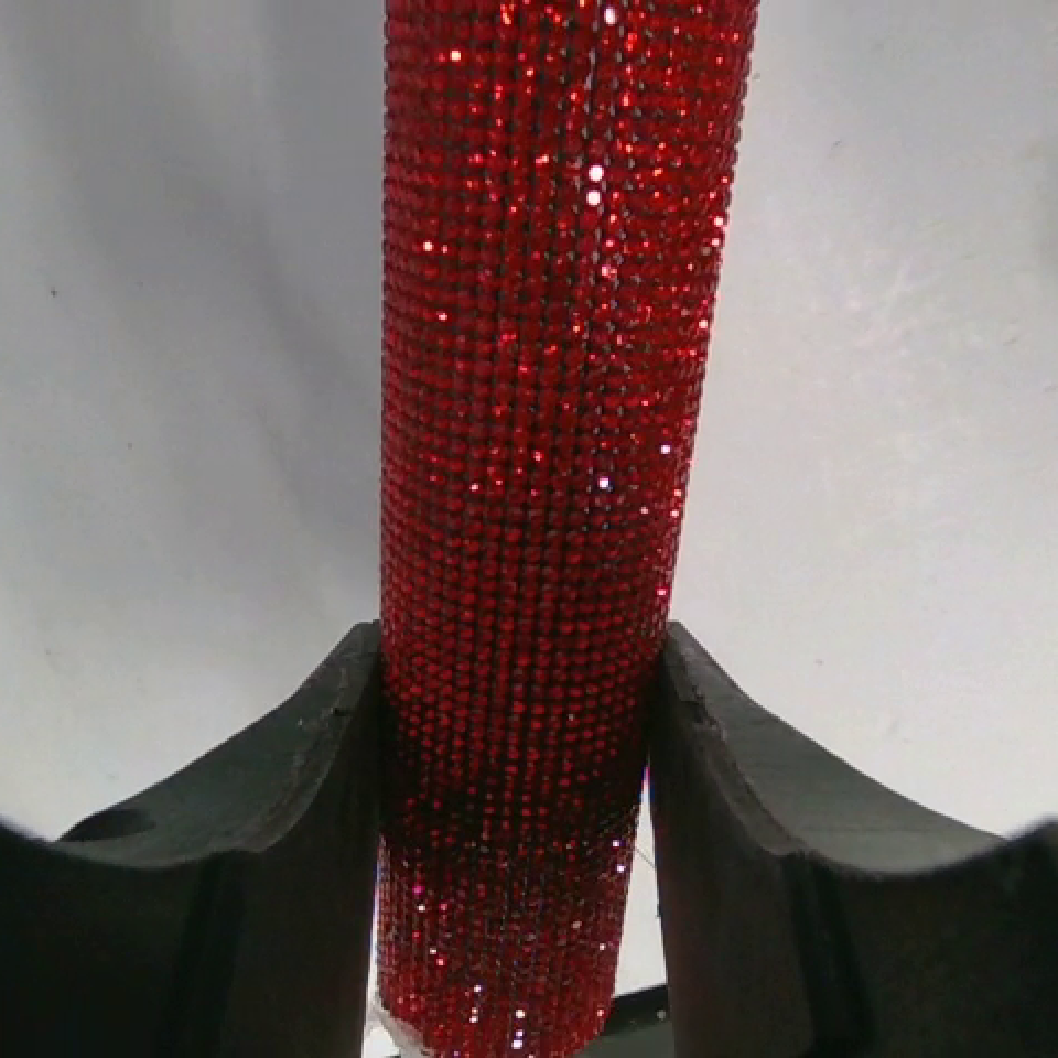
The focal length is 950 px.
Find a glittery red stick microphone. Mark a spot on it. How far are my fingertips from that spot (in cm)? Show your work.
Where the fingertips would meet: at (527, 652), depth ≈ 14.9 cm
Glittery red stick microphone: at (560, 98), depth ≈ 8.8 cm
Ahead = object depth - fingertip depth = 8.8 - 14.9 = -6.1 cm
Right of the fingertips ≈ 0.4 cm
Down from the fingertips ≈ -5.9 cm
Total distance = √(ahead² + right² + down²) = √((-6.1)² + 0.4² + (-5.9)²) = 8.5 cm
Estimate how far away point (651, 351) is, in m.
0.100
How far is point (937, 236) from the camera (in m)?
0.177
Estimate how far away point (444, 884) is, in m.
0.123
